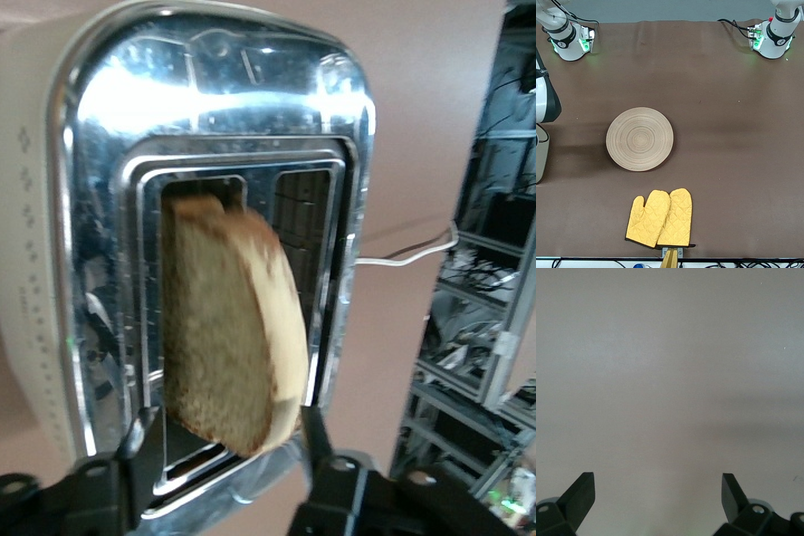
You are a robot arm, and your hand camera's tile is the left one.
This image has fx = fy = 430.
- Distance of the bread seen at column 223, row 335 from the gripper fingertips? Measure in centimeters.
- I estimate 3.5cm.
